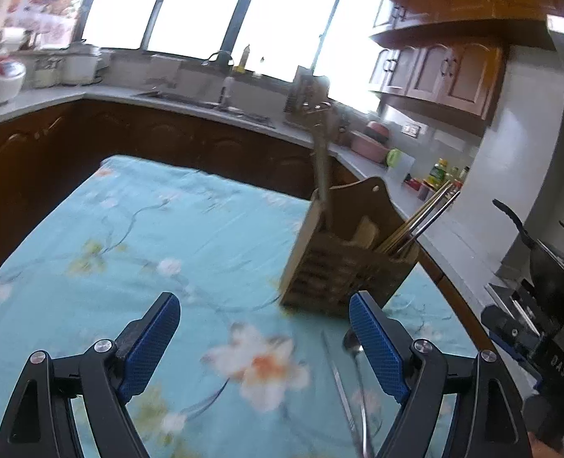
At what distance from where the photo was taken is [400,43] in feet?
3.985

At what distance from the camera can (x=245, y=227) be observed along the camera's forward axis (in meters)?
0.444

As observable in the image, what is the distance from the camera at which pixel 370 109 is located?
1.850 meters

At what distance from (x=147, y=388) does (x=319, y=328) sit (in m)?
0.211

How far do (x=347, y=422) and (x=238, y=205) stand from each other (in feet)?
1.368

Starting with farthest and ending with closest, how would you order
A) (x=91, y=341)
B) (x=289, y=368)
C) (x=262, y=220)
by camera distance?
(x=262, y=220) → (x=289, y=368) → (x=91, y=341)

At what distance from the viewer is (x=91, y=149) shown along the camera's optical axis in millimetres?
1052

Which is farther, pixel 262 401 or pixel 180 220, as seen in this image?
pixel 180 220

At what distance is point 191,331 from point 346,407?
18.1 centimetres

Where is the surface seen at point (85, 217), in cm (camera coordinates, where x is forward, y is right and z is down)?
(30.0, -29.0, -1.6)

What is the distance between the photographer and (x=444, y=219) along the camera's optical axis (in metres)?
0.897

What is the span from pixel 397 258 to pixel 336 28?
6.514ft

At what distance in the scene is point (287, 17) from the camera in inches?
55.97

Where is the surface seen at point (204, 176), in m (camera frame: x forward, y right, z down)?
(0.561, -0.177, -0.121)

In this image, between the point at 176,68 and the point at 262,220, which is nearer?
the point at 262,220

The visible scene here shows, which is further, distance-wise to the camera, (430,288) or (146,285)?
(430,288)

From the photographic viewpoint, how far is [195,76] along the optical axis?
4.662ft

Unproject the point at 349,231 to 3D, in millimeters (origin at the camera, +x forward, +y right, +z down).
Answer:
(329, 88, 4)

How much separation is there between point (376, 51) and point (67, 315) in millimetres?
2150

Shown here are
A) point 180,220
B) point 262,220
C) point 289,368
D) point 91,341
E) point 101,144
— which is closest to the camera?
point 91,341

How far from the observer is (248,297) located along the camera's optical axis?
309 millimetres

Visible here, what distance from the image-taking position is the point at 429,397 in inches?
1.99

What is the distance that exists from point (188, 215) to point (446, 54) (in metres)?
1.343
